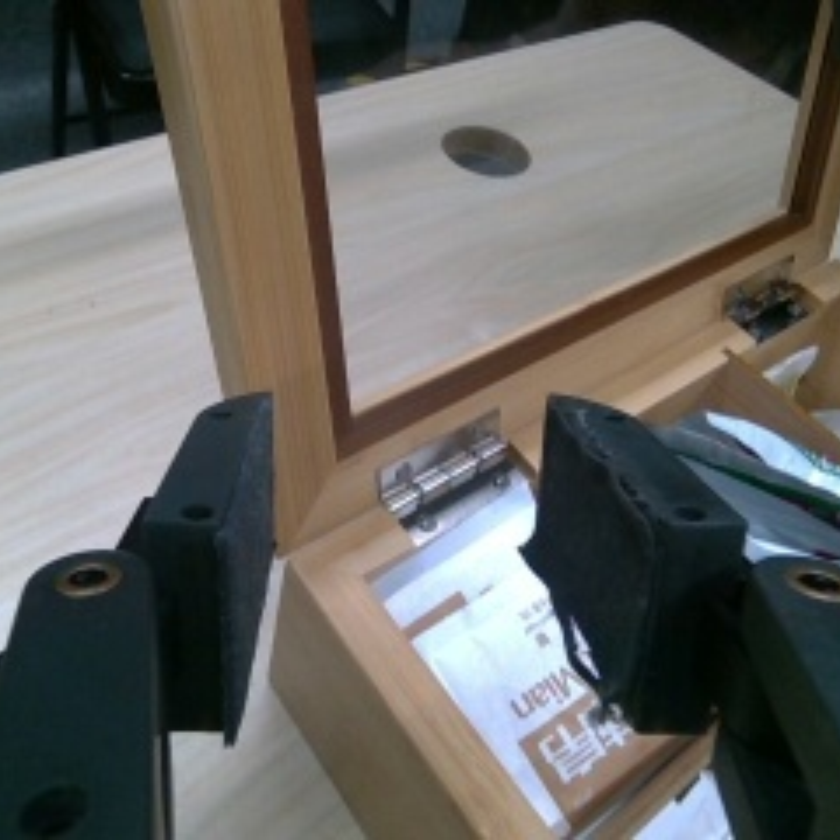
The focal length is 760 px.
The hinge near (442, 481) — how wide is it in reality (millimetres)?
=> 19 millimetres
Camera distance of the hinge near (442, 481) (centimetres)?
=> 18.3 centimetres
